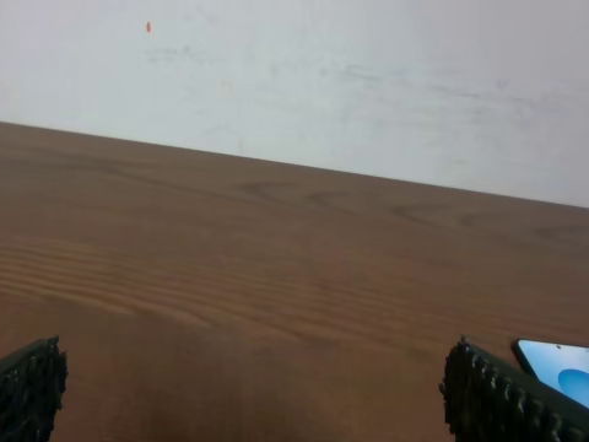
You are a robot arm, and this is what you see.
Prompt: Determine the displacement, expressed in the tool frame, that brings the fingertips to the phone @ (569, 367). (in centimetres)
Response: right: 25.2 cm / down: 17.4 cm / forward: 16.4 cm

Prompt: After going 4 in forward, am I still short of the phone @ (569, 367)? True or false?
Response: true

